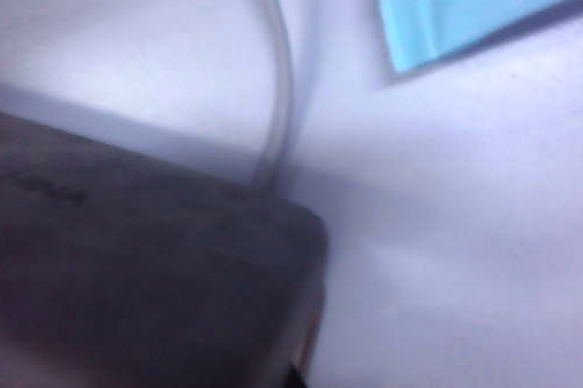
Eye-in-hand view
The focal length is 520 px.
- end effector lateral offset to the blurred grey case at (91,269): Left 1.3 centimetres
